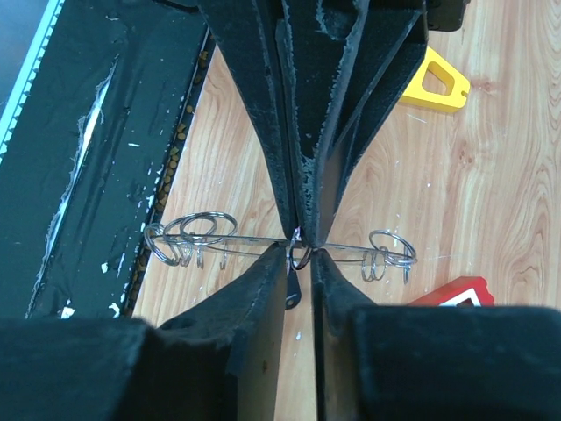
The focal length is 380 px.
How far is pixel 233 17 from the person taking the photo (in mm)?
84

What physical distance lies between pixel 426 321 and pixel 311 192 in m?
0.080

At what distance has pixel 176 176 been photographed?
0.335 meters

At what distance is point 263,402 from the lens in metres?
0.091

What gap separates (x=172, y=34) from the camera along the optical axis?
35.3cm

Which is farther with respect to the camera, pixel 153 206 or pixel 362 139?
pixel 153 206

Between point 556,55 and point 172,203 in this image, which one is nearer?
point 172,203

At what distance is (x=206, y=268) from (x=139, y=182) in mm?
92

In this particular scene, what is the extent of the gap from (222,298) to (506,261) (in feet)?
1.218

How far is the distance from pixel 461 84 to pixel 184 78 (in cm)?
27.8

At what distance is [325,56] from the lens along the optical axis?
8.0 centimetres

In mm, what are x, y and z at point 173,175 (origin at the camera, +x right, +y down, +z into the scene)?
(-92, -30, 336)

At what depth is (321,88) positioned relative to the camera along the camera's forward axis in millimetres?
86

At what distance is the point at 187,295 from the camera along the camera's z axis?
321mm

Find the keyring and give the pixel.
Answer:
(208, 238)

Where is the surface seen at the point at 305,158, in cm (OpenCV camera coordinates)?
(0.7, -1.4, 10.2)

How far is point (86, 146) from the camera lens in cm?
32.5

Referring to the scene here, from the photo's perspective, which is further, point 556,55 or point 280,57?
point 556,55
